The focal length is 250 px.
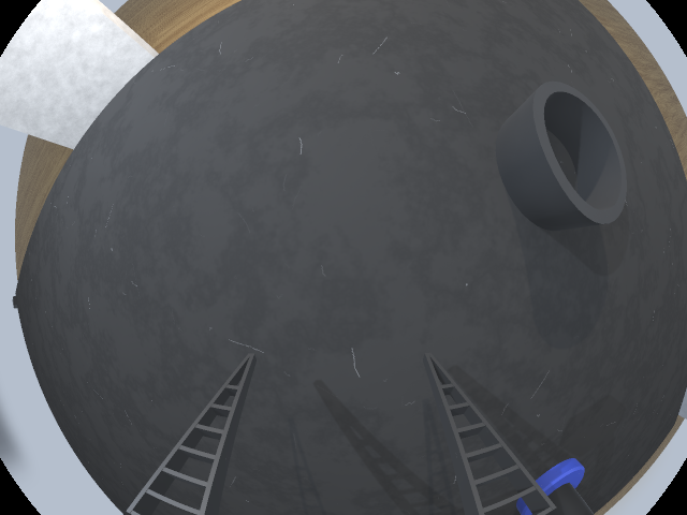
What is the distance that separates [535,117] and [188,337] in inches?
10.37

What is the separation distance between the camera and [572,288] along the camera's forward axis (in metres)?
0.128

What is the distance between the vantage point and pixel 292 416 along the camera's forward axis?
148mm

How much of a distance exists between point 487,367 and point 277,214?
0.562 feet

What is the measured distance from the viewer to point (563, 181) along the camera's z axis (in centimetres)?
8.5

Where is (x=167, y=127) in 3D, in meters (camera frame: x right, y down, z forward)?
(-0.154, -0.115, 0.158)

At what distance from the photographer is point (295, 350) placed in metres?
0.147

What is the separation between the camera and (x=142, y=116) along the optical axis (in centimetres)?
16.2

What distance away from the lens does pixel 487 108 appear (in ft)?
0.440

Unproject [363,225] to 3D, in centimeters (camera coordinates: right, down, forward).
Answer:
(1.2, -1.8, 14.3)

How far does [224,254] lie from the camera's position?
151 mm

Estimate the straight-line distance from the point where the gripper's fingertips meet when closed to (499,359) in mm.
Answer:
110

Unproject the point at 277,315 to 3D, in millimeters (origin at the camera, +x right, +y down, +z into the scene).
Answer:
(-41, 37, 148)

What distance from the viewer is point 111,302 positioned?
16.5 centimetres

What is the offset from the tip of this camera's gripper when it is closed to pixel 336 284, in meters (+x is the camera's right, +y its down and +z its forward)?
(-0.002, -0.036, 0.027)

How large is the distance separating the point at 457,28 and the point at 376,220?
19.8cm

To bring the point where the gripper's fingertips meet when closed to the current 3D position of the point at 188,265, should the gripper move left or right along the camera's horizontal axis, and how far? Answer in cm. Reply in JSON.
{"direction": "left", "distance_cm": 11.0}

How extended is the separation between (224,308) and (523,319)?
203mm

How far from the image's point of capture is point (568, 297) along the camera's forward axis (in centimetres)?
12.9

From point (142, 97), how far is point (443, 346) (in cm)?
36.2

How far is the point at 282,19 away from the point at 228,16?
80 millimetres
